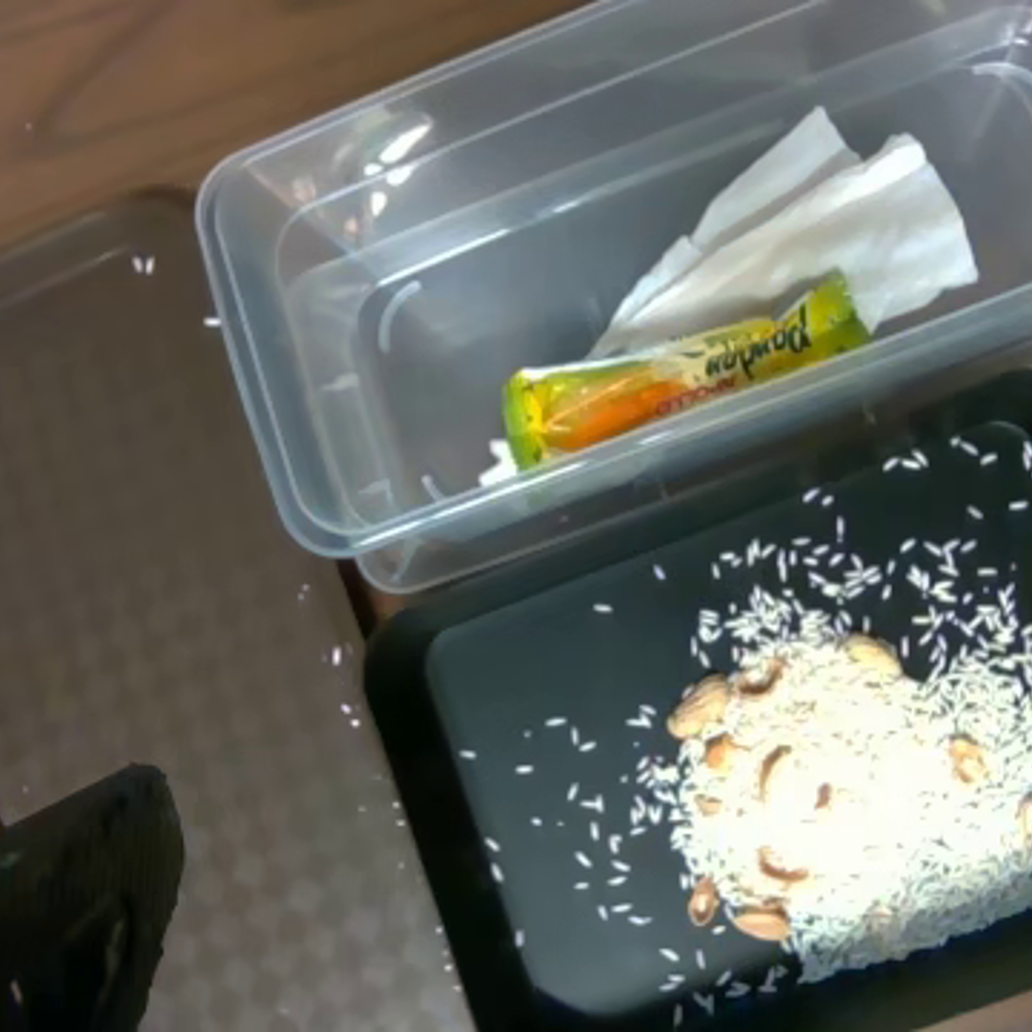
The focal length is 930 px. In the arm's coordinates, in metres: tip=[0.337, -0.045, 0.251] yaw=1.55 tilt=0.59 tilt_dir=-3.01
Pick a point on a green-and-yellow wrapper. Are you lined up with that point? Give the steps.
Green-and-yellow wrapper: at (580, 402)
Going straight down, the gripper lands at: (699, 713)
Offset right in the image ≈ -0.040 m
Offset up in the image ≈ 0.109 m
Image right, in the arm's axes = (cos(yaw), sin(yaw)) = (cos(1.55), sin(1.55)) = (0.021, 1.000)
Image up, in the arm's axes = (-sin(yaw), cos(yaw)) = (-1.000, 0.021)
Move = offset right × image right + offset up × image up = -0.040 × (0.021, 1.000) + 0.109 × (-1.000, 0.021) = (-0.110, -0.038) m
Target = tip + move = (0.337, -0.045) + (-0.110, -0.038) = (0.227, -0.083) m
Length of the move = √((-0.110)² + (-0.038)²) = 0.116 m
Lined up (within 0.02 m)? 0.116 ≥ 0.02, so no
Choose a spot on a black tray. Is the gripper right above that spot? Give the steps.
Black tray: at (548, 640)
Going straight down, the gripper lands at: (699, 713)
Offset right in the image ≈ -0.058 m
Offset up in the image ≈ 0.026 m
Image right, in the arm's axes = (cos(yaw), sin(yaw)) = (cos(1.55), sin(1.55)) = (0.021, 1.000)
Image up, in the arm's axes = (-sin(yaw), cos(yaw)) = (-1.000, 0.021)
Move = offset right × image right + offset up × image up = -0.058 × (0.021, 1.000) + 0.026 × (-1.000, 0.021) = (-0.027, -0.057) m
Target = tip + move = (0.337, -0.045) + (-0.027, -0.057) = (0.310, -0.102) m
Length of the move = √((-0.027)² + (-0.057)²) = 0.063 m
Lined up (within 0.02 m)? 0.063 ≥ 0.02, so no
